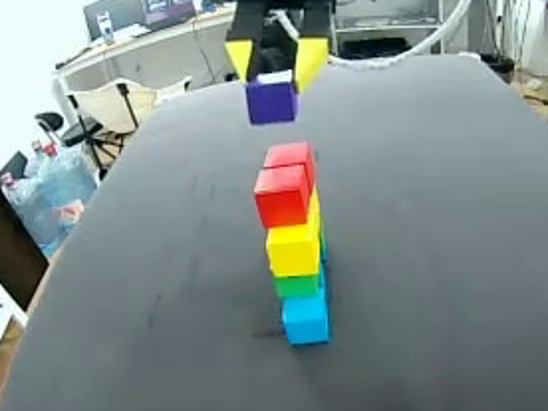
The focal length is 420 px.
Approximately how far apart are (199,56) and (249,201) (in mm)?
3063

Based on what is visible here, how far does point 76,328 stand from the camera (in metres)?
0.385

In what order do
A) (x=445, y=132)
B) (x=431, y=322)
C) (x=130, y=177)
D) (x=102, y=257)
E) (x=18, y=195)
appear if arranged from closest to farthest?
(x=431, y=322)
(x=102, y=257)
(x=445, y=132)
(x=130, y=177)
(x=18, y=195)

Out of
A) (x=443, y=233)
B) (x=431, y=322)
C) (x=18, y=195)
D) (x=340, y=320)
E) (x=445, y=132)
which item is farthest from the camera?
(x=18, y=195)

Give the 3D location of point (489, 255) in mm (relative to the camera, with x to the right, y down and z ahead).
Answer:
(191, 37, 339)

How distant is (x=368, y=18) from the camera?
2.726 meters

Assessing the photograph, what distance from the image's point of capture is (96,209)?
1.903ft

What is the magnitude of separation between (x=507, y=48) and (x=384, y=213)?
2617 millimetres

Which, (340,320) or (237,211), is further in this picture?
(237,211)

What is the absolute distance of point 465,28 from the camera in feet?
8.772

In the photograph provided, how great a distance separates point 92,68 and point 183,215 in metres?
3.226

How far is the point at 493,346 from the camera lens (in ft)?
0.864

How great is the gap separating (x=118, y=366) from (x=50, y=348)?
0.104 m

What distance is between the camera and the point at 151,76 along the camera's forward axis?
336.7 cm

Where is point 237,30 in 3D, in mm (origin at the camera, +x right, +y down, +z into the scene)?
(-33, -140, 313)

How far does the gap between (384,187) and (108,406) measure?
0.351 metres

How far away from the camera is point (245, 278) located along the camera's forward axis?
0.381 metres

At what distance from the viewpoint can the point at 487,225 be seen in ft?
1.216

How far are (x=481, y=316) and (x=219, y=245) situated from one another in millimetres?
264

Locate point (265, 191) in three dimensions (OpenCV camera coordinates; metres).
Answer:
(-0.006, -0.009, 0.267)

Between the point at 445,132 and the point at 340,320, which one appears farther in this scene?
the point at 445,132

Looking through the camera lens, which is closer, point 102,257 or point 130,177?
point 102,257

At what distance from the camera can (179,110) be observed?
83.3 centimetres
